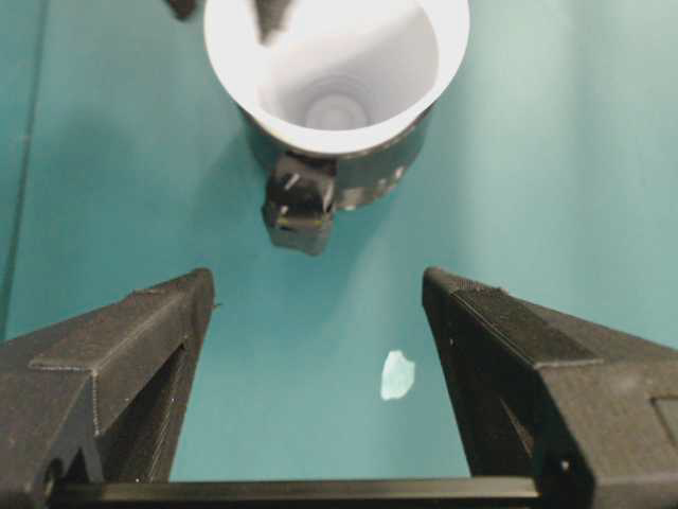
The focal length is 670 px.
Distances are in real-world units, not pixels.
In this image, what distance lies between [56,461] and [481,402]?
0.269 feet

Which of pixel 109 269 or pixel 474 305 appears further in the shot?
pixel 109 269

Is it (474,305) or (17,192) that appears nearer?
(474,305)

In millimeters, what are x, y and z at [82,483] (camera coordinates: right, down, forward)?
(-32, 30, 87)

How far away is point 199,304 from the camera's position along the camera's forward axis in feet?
0.490

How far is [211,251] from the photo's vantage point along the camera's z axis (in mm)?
263

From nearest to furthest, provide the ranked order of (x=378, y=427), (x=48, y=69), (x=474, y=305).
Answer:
(x=474, y=305)
(x=378, y=427)
(x=48, y=69)

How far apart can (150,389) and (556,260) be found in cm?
18.0

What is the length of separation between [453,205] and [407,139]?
5.9 centimetres

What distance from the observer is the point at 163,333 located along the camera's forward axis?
121 mm

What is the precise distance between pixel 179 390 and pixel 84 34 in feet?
0.671

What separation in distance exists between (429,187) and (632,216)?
0.266 feet

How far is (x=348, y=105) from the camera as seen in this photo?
10.43 inches

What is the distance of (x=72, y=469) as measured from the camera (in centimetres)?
8.7

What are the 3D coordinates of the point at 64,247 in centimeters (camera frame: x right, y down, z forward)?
(-10.3, -0.1, 26.3)

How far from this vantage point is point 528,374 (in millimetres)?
107

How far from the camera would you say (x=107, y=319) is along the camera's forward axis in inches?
4.57

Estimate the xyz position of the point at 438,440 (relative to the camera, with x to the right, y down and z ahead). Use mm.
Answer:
(41, 69, 245)

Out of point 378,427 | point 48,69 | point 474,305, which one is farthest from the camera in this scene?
point 48,69

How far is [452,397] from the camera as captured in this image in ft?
0.480

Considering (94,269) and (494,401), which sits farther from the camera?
(94,269)

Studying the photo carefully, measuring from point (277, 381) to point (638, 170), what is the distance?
0.546 feet

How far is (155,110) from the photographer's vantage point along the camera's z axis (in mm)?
277
